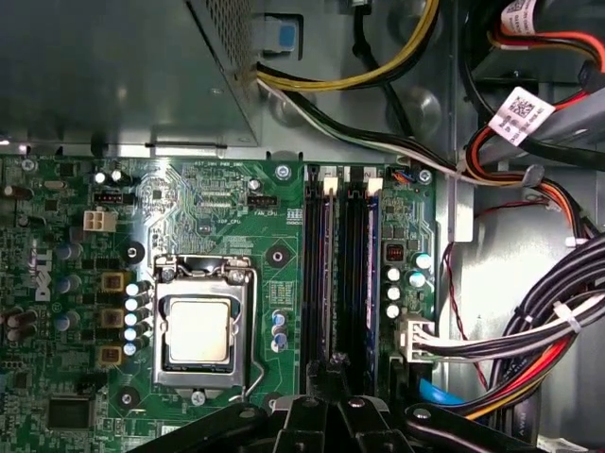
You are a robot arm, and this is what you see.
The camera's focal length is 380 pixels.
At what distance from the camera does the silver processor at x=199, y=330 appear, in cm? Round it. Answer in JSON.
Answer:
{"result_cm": 19}
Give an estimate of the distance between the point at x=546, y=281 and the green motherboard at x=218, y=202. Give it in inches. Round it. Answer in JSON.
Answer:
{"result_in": 6}
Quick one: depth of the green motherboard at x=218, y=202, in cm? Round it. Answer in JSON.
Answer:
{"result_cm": 19}
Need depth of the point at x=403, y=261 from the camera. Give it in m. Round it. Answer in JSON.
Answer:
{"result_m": 0.18}
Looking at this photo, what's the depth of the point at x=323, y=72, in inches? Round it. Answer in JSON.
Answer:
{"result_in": 8}
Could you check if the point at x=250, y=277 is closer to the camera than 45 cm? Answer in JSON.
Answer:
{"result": true}
